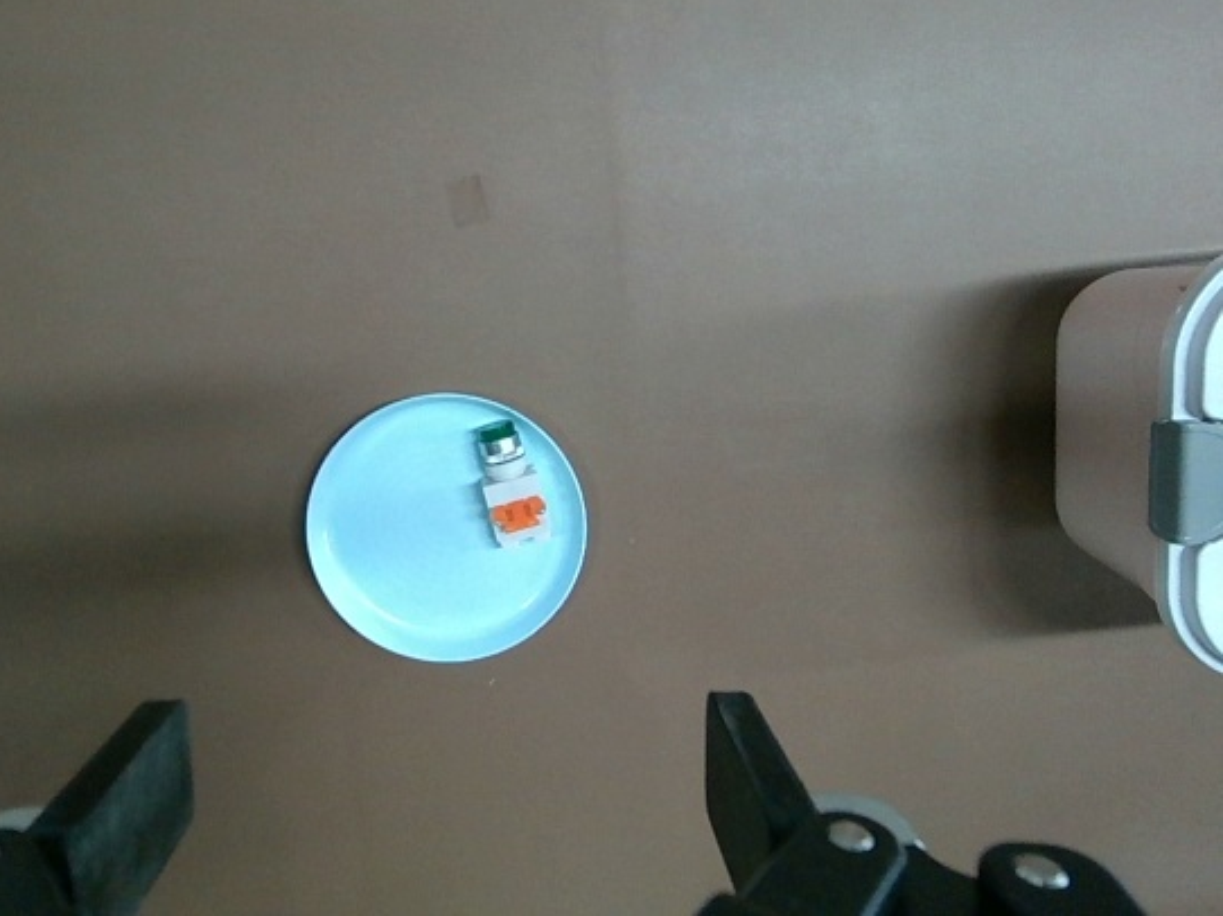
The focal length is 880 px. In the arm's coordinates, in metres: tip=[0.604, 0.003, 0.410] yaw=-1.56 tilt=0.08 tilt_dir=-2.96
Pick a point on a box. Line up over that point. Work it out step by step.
Box: at (1190, 488)
Going straight down, the gripper lands at: (483, 372)
Error right in the image ≈ 0.358 m
Error up in the image ≈ -0.044 m
Image right, in the arm's axes = (cos(yaw), sin(yaw)) = (cos(-1.56), sin(-1.56)) = (0.011, -1.000)
Image up, in the arm's axes = (-sin(yaw), cos(yaw)) = (1.000, 0.011)
Move = error right × image right + error up × image up = 0.358 × (0.011, -1.000) + (-0.044) × (1.000, 0.011) = (-0.040, -0.358) m
Target = tip + move = (0.604, 0.003) + (-0.040, -0.358) = (0.564, -0.355) m
Distance to move = √((-0.040)² + (-0.358)²) = 0.360 m
Lined up before the move (within 0.02 m)? 0.360 ≥ 0.02, so no
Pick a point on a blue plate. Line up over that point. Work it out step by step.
Blue plate: at (400, 533)
Going straight down, the gripper lands at: (483, 372)
Error right in the image ≈ -0.059 m
Error up in the image ≈ -0.106 m
Image right, in the arm's axes = (cos(yaw), sin(yaw)) = (cos(-1.56), sin(-1.56)) = (0.011, -1.000)
Image up, in the arm's axes = (-sin(yaw), cos(yaw)) = (1.000, 0.011)
Move = error right × image right + error up × image up = -0.059 × (0.011, -1.000) + (-0.106) × (1.000, 0.011) = (-0.107, 0.058) m
Target = tip + move = (0.604, 0.003) + (-0.107, 0.058) = (0.497, 0.061) m
Distance to move = √((-0.107)² + 0.058²) = 0.122 m
Lined up before the move (within 0.02 m)? 0.122 ≥ 0.02, so no
